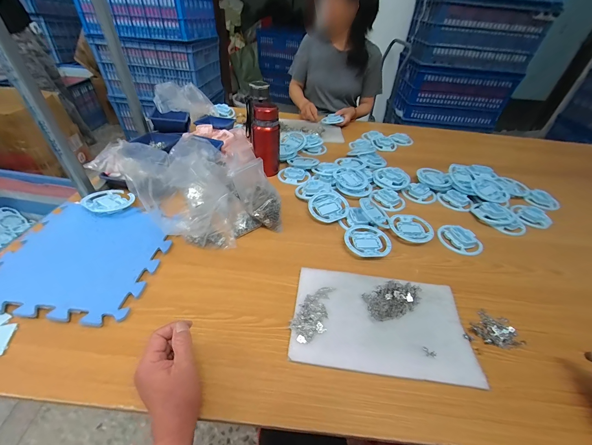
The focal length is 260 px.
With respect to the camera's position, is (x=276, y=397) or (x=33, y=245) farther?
(x=33, y=245)

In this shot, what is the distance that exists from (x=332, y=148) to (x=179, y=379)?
1021mm

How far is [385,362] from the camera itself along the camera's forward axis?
0.422m

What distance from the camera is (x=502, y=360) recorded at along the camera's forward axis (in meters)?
0.442

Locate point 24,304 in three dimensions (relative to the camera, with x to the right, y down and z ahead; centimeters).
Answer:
(-46.2, 13.9, 44.5)

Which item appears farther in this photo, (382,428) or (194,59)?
(194,59)

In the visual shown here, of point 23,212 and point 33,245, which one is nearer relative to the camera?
point 33,245

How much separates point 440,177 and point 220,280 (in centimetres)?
72.3

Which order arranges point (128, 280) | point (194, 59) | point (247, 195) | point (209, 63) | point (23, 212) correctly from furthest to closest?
point (209, 63), point (194, 59), point (23, 212), point (247, 195), point (128, 280)

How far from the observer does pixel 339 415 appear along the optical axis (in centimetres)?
37.1

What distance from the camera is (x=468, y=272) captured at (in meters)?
0.580

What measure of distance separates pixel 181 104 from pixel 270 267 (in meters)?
0.825

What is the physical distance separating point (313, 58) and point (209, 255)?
3.749 feet

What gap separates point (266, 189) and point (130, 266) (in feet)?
1.074

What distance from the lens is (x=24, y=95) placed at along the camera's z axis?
1.645 feet

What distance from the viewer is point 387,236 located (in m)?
0.635

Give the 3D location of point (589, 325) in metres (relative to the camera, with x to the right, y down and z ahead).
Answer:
(0.576, 0.201, 0.514)

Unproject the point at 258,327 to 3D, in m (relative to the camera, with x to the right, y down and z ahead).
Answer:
(-0.065, 0.182, 0.452)

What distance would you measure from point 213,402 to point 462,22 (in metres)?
2.263

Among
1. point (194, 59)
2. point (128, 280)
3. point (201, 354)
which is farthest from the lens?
point (194, 59)

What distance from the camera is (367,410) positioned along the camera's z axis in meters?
0.377

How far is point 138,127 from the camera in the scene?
89.6 centimetres

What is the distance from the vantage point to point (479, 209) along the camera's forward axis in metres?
0.727
